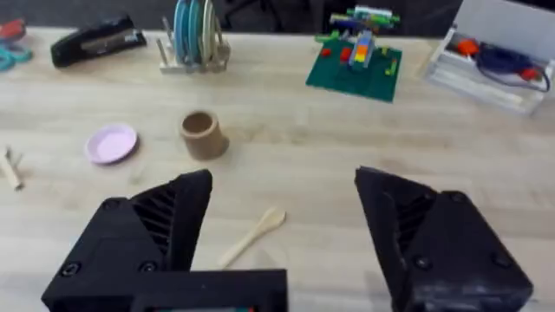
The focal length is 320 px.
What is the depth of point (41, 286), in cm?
38.3
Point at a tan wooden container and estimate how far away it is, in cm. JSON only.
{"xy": [201, 134], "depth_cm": 45.0}
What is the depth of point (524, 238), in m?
0.407
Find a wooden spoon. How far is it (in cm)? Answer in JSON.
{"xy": [251, 236], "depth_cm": 41.3}
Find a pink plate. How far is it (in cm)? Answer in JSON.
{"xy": [112, 143], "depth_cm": 51.0}
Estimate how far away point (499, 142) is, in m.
0.505
